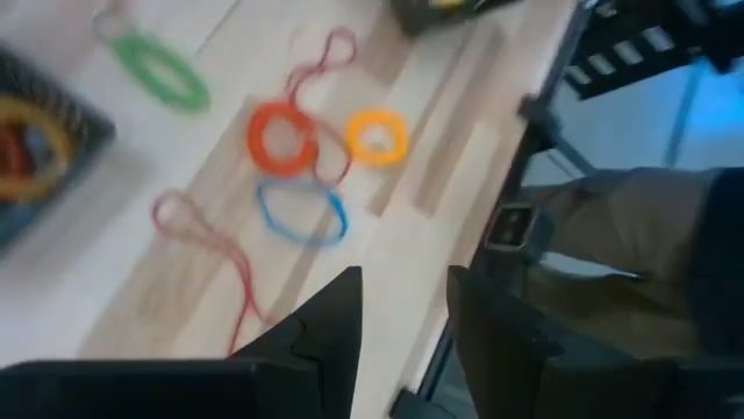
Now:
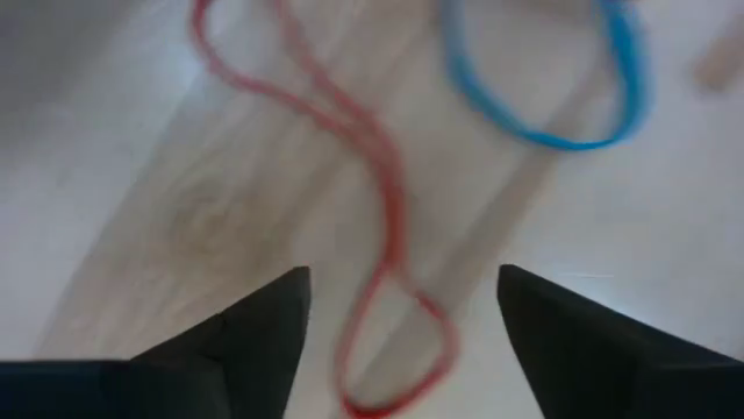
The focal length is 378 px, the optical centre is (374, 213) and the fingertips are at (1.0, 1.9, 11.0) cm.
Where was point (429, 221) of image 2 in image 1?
[264, 284]
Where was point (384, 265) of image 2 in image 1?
[246, 307]
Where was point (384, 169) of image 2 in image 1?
[241, 264]
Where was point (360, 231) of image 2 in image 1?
[233, 293]
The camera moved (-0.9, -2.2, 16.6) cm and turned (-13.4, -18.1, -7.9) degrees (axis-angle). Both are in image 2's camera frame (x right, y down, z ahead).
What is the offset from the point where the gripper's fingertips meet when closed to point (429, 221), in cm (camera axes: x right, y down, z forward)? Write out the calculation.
In image 1: (264, 284)
Lens distortion: small
With the camera's turn undone = (264, 284) rotated by (13.4, 18.1, 7.9) degrees = (385, 186)
Disparity in x = 385 - 429 = -44 px
Pixels from centre = 385 - 374 = 11 px
Depth = (focal length × move right - pixels from centre × move ahead) / disparity = (378 × (-0.9) - 11 × 16.6) / (-44) = (-340.2 - 182.6) / (-44) = -522.8 / (-44) = 11.9 cm
Right of the camera = (x - centre x) × depth / focal length = (429 - 374) × 11.9 / 378 = 1.7 cm
Down from the camera = (y - centre y) × depth / focal length = (221 - 213) × 11.9 / 378 = 0.3 cm
Offset = (right, down, depth) - fingertips = (1.7, 0.3, 11.9) - (1.0, 1.9, 11.0) = (0.7, -1.6, 0.9) cm
Between the fingers? maybe
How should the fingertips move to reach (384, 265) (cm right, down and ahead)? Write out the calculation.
In image 1: (246, 307)
Lens distortion: small
With the camera's turn undone = (246, 307) rotated by (13.4, 18.1, 7.9) degrees = (367, 205)
Disparity in y = 205 - 265 = -60 px
Pixels from centre = 205 - 213 = -8 px
Depth = (focal length × move down - pixels from centre × move ahead) / disparity = (378 × (-2.2) - (-8) × 16.6) / (-60) = (-831.6 - (-132.8)) / (-60) = -698.8 / (-60) = 11.6 cm
Right of the camera = (x - centre x) × depth / focal length = (384 - 374) × 11.6 / 378 = 0.3 cm
Down from the camera = (y - centre y) × depth / focal length = (265 - 213) × 11.6 / 378 = 1.6 cm
Offset = (right, down, depth) - fingertips = (0.3, 1.6, 11.6) - (1.0, 1.9, 11.0) = (-0.7, -0.3, 0.6) cm
Between the fingers? maybe
